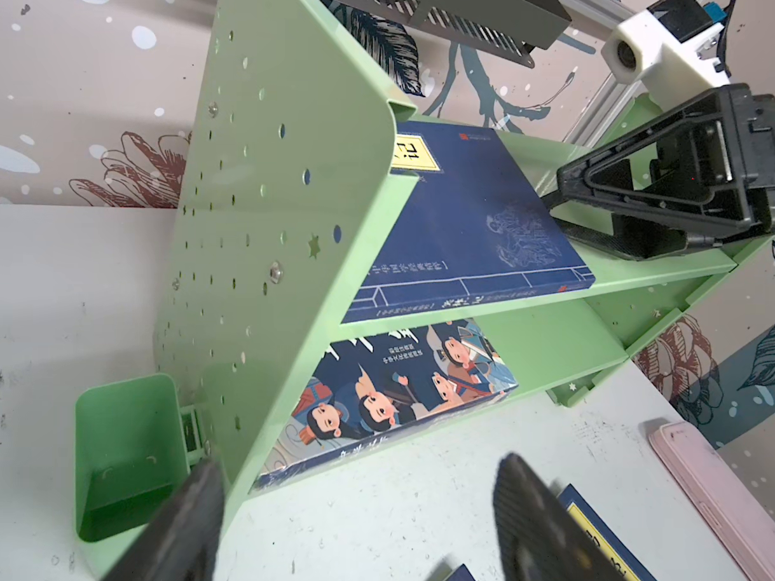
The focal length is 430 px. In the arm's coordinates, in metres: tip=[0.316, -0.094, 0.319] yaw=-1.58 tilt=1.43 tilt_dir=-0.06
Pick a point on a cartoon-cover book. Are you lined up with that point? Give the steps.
Cartoon-cover book: at (386, 382)
Where the gripper would land, going straight down: below the picture
Error right in the picture ≈ 0.086 m
Error up in the picture ≈ 0.150 m
Picture right, in the arm's axes = (cos(yaw), sin(yaw)) = (cos(-1.58), sin(-1.58)) = (-0.009, -1.000)
Picture up, in the arm's axes = (-sin(yaw), cos(yaw)) = (1.000, -0.009)
Move = error right × picture right + error up × picture up = 0.086 × (-0.009, -1.000) + 0.150 × (1.000, -0.009) = (0.149, -0.087) m
Target = tip + move = (0.316, -0.094) + (0.149, -0.087) = (0.465, -0.181) m
Distance to move = √(0.149² + (-0.087)²) = 0.173 m
Lined up (within 0.02 m)? 0.173 ≥ 0.02, so no
